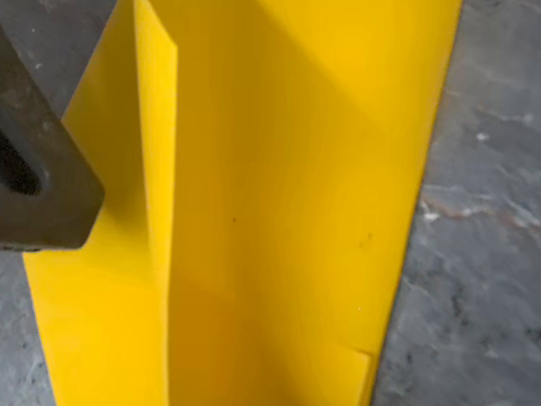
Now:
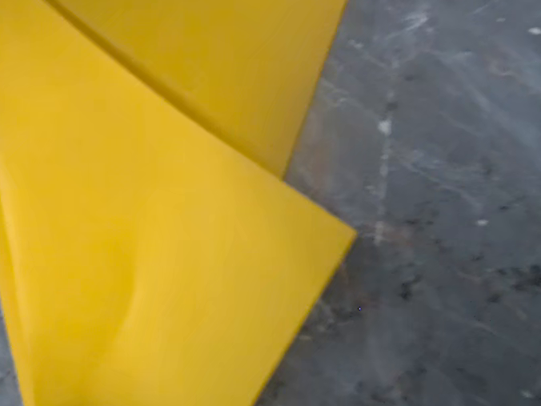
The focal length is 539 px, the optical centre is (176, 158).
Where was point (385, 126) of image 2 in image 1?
out of view
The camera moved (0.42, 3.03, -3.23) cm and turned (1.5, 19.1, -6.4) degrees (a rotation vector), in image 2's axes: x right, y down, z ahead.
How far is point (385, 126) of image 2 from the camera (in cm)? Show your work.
In image 1: out of view, so can't triangulate
Depth ≈ 16.3 cm
